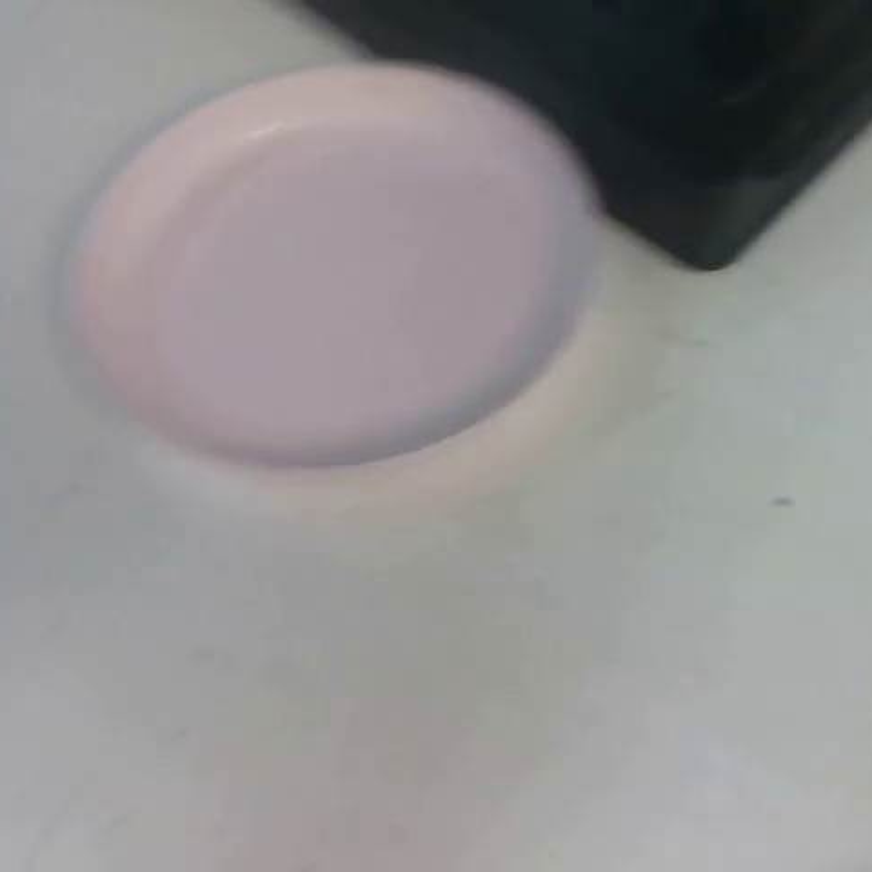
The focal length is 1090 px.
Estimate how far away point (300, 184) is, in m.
0.445
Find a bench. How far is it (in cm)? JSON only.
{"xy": [709, 544], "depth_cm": 36.5}
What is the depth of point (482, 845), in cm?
31.0
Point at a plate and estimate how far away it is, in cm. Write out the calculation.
Position in the image: (336, 253)
Opposite edges: (100, 371), (575, 160)
Apparent size = √((575 - 100)² + (371 - 160)²) = 520 px
True size ≈ 19.5 cm
Distance from the camera = focal length · true size / apparent size = 1090 · 19.5 / 520 = 40.9 cm
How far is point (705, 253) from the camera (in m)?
0.421
